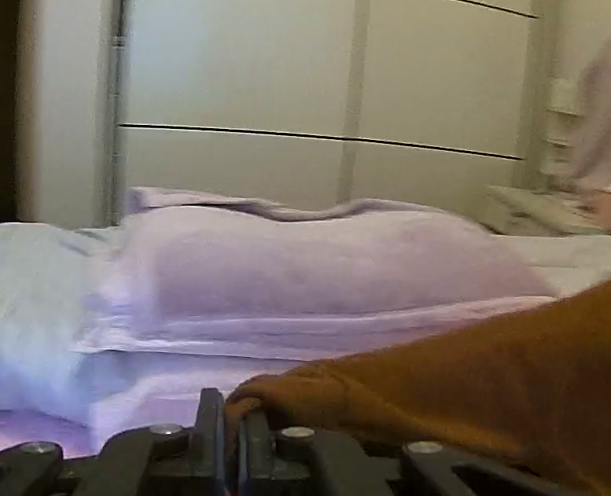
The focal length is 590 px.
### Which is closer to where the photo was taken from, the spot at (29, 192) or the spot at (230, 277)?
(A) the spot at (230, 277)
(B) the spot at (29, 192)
A

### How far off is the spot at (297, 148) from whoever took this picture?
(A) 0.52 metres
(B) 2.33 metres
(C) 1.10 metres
B

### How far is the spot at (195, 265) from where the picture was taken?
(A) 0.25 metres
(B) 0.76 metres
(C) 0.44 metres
B

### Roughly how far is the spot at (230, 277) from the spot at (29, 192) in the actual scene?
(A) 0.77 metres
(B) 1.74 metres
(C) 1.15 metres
B

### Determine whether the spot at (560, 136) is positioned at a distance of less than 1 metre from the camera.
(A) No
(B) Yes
A

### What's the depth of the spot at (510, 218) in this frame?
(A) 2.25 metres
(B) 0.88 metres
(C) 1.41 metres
A

